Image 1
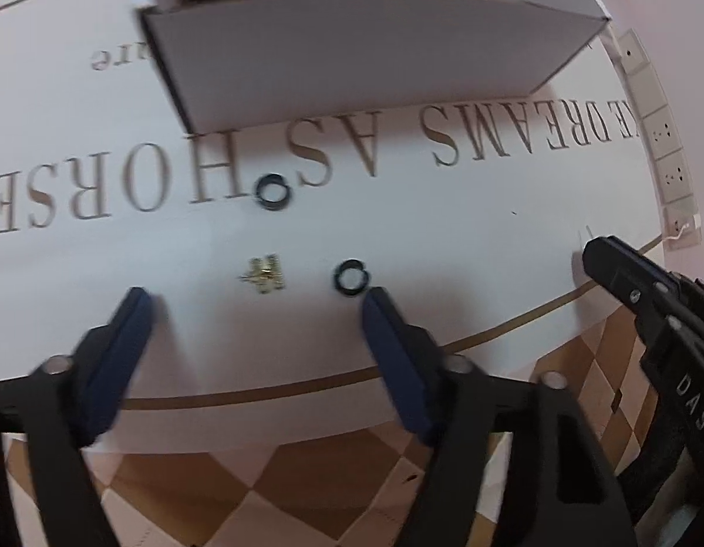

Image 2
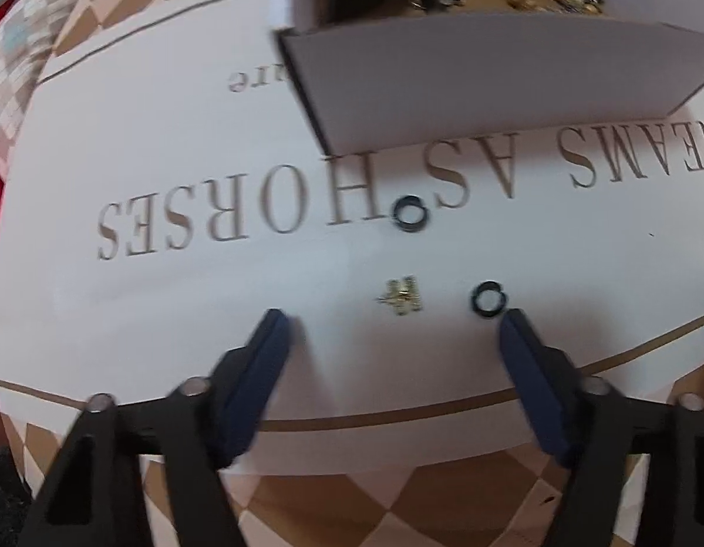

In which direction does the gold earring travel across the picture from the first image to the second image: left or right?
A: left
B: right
B
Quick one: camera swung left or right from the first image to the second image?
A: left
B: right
A
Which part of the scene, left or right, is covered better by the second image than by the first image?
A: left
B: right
A
